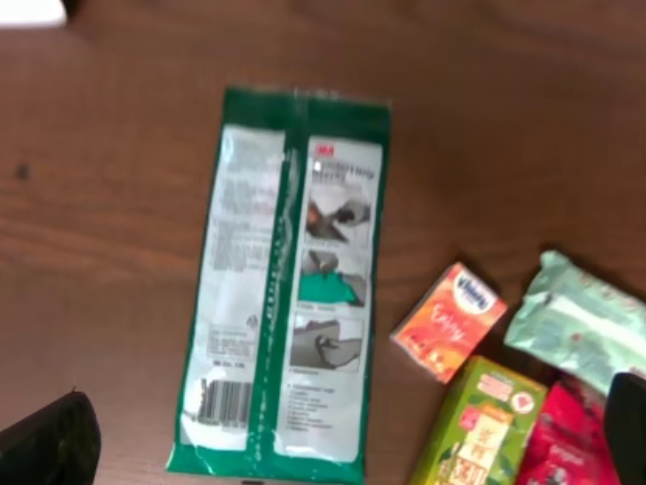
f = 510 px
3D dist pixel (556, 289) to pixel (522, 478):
13.7 centimetres
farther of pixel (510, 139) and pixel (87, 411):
pixel (510, 139)
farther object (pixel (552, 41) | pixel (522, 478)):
pixel (552, 41)
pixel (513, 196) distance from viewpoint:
42.0 centimetres
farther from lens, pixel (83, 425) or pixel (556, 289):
pixel (556, 289)
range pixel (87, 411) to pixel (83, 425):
0.3 centimetres
